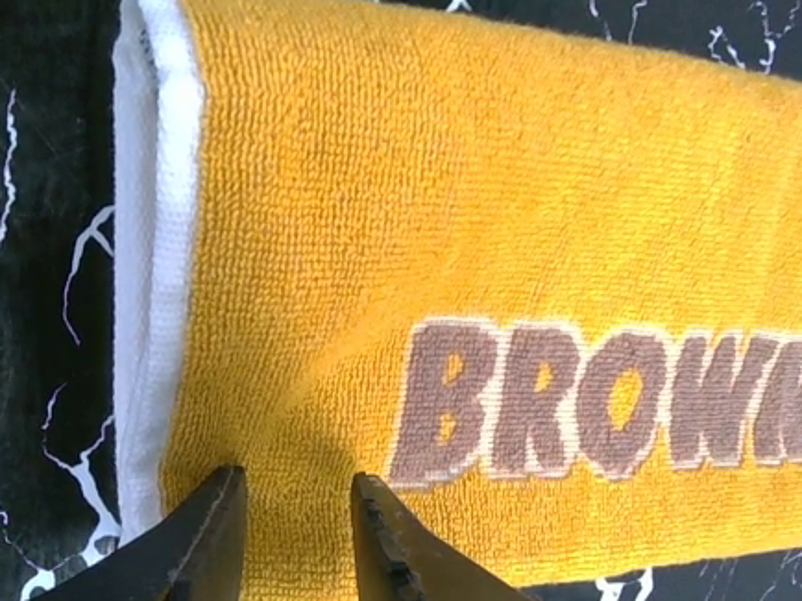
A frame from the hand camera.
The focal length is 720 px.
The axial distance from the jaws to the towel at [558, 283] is 38 millimetres.
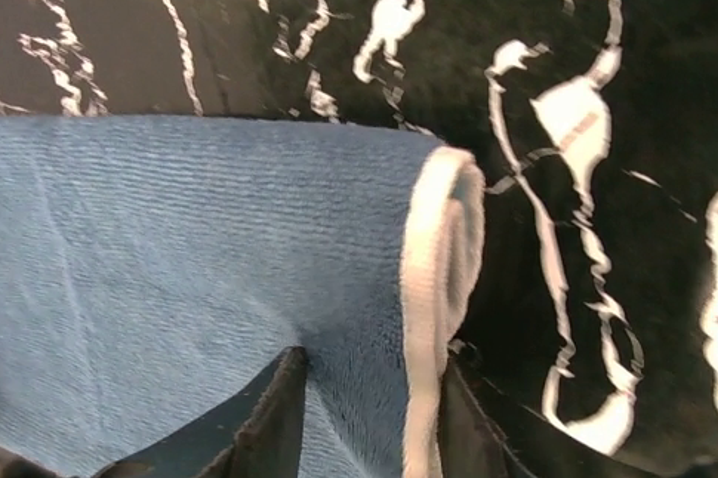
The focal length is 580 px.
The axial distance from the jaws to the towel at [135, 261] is 28 millimetres.
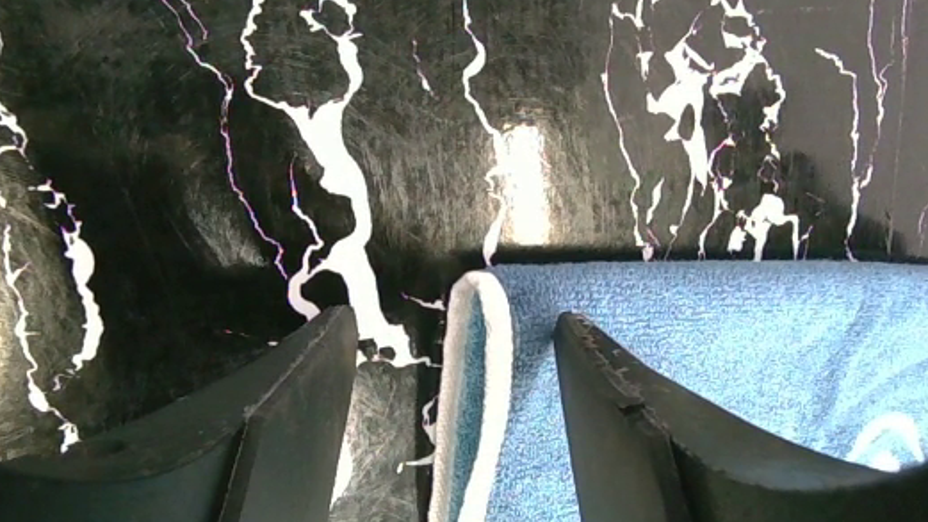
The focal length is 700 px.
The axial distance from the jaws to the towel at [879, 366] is 33 millimetres.
